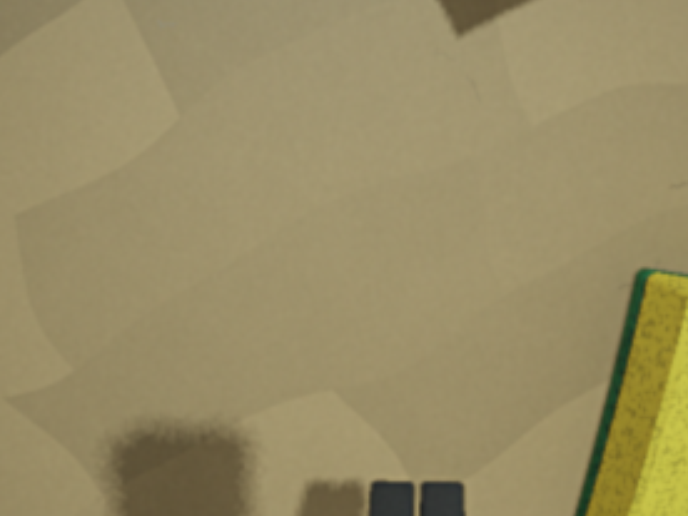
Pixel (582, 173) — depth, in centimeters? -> 19.2 cm.
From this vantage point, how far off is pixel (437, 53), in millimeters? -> 180 mm.
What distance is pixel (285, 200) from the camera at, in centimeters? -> 18.3 cm.
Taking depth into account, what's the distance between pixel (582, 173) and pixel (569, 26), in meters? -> 0.041 m.
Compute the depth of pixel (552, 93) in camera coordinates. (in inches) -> 7.3 in.
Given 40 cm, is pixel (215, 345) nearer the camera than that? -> Yes.
